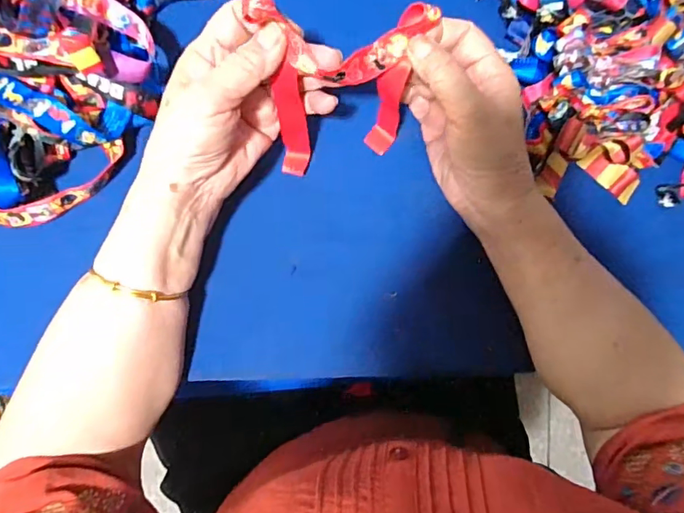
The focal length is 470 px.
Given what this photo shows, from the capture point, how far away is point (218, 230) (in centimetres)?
38.5

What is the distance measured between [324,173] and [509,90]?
6.32 inches

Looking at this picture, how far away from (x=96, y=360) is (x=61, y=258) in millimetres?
113

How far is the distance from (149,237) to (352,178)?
0.170m

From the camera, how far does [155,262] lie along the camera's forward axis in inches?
12.87

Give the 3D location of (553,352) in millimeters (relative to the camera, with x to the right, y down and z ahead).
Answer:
(167, 76, 363)

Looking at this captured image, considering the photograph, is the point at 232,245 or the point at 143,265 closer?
the point at 143,265

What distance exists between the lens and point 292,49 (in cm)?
30.3

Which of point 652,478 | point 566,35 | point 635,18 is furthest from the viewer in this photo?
point 635,18

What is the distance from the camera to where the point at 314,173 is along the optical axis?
1.313ft

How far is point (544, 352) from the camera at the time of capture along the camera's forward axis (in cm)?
37.0

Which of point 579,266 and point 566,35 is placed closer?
point 579,266

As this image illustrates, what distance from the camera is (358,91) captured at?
38.4 centimetres

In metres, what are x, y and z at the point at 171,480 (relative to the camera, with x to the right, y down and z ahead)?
(-0.182, 0.239, 0.509)

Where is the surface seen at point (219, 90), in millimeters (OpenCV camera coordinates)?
(-75, -104, 300)

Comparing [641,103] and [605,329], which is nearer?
[605,329]

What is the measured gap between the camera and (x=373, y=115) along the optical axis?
0.392 m

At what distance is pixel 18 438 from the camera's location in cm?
31.9

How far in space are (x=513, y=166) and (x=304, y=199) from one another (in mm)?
173

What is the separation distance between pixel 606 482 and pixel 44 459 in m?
0.384

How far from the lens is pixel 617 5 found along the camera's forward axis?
0.377 m

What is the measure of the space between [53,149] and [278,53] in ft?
0.646

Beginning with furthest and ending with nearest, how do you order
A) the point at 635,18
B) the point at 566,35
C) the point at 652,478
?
the point at 635,18
the point at 566,35
the point at 652,478
